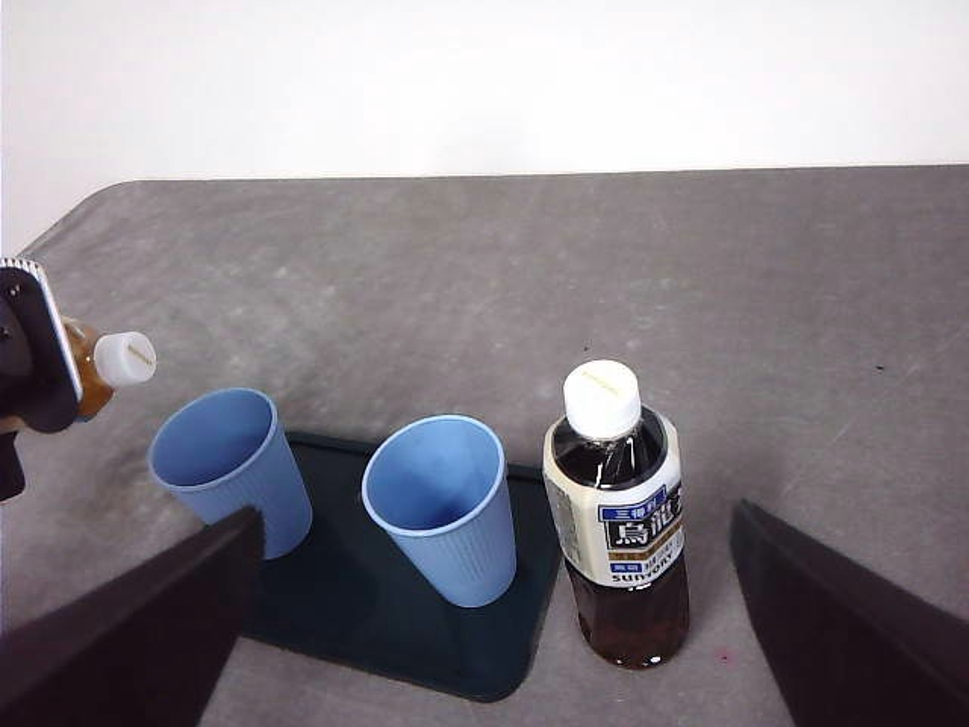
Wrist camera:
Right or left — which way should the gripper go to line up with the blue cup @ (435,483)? Left
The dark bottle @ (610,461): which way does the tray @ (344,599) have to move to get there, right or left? Right
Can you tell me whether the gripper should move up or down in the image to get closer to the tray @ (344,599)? Down
